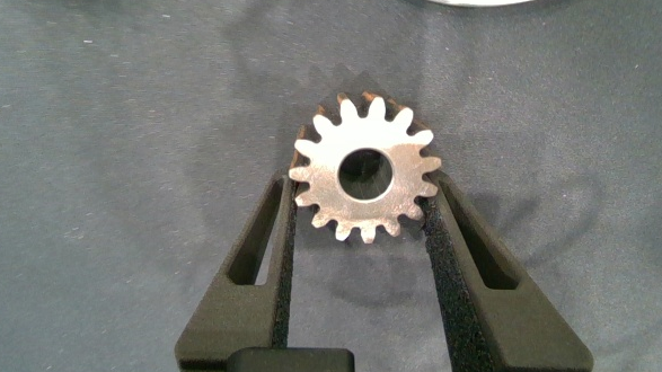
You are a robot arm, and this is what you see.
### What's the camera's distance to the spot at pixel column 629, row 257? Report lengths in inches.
5.9in.

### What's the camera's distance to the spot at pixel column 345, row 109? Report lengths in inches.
4.0in.

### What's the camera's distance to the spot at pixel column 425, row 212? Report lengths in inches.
4.7in.

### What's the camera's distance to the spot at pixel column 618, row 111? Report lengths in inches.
5.0in.

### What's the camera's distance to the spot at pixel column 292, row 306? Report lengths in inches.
5.8in.

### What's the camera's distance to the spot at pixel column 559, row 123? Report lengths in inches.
5.0in.

